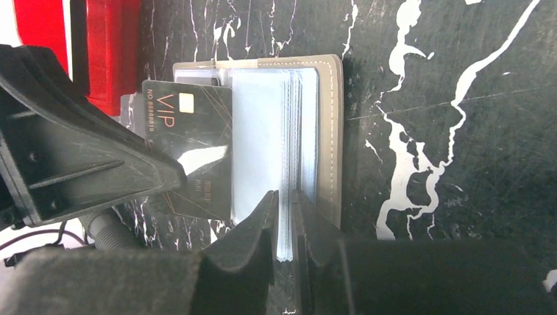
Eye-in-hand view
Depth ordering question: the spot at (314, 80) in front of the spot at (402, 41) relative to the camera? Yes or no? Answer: no
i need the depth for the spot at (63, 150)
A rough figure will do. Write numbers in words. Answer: one hundred eighty-six millimetres
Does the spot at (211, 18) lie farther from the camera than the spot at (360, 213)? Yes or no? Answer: yes
